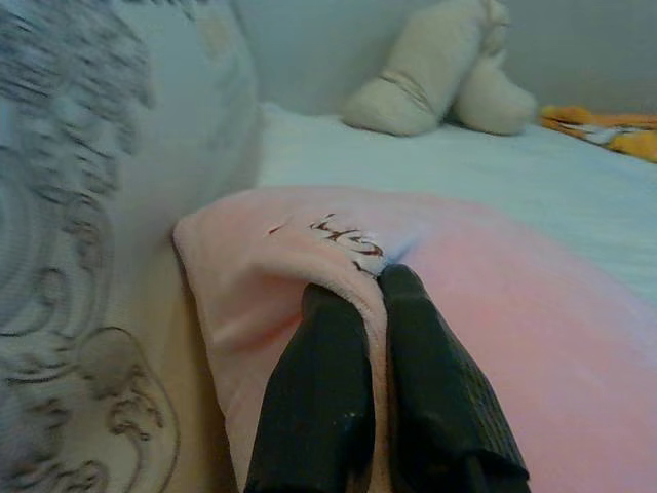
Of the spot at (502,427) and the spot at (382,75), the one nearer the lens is the spot at (502,427).
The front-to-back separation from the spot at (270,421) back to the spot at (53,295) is 3.7 inches.
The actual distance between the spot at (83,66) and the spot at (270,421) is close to 8.7 inches.
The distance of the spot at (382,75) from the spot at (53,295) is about 39.8 inches.
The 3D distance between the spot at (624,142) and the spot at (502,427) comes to 47.5 inches.
